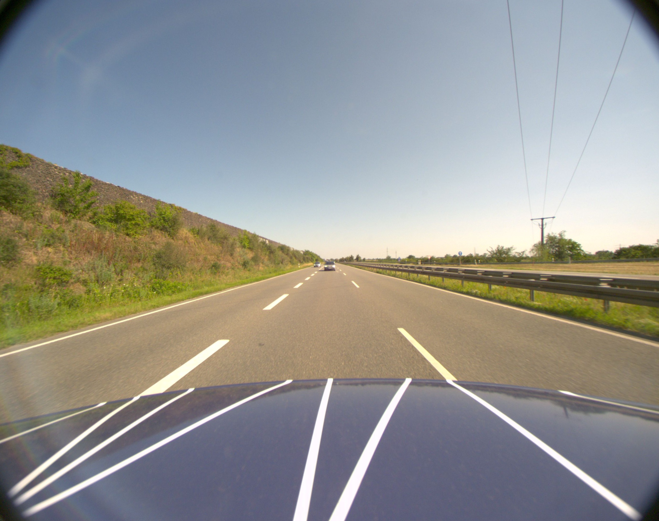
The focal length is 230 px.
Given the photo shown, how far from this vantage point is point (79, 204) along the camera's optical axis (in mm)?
12163

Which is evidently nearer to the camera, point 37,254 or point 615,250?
point 37,254

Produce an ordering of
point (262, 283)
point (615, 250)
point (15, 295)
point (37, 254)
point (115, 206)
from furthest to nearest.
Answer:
1. point (615, 250)
2. point (262, 283)
3. point (115, 206)
4. point (37, 254)
5. point (15, 295)

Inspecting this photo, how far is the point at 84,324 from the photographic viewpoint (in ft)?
21.5

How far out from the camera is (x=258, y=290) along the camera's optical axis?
14.0 metres

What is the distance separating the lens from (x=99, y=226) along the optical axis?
13.2 meters

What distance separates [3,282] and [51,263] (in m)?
2.04

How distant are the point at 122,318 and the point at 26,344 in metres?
2.30

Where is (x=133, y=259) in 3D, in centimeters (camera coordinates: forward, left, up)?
(1354, 1155, 18)

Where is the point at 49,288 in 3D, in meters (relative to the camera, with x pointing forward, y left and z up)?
(8.37, 10.18, -0.93)

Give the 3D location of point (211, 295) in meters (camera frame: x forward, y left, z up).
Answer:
(12.49, 6.42, -1.75)

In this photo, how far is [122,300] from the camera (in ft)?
33.1

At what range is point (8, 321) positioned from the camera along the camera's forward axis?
676 cm

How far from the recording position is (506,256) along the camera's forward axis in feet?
173

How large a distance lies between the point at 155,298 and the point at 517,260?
61.6 meters

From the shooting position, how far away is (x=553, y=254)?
5387 centimetres

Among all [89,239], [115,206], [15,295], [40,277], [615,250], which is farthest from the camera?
[615,250]

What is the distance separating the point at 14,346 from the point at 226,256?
21.3m

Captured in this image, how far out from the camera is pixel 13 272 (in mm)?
8321

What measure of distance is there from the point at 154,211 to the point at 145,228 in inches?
83.3

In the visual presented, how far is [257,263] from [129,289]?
2093 cm

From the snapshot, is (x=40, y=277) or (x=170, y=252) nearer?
(x=40, y=277)
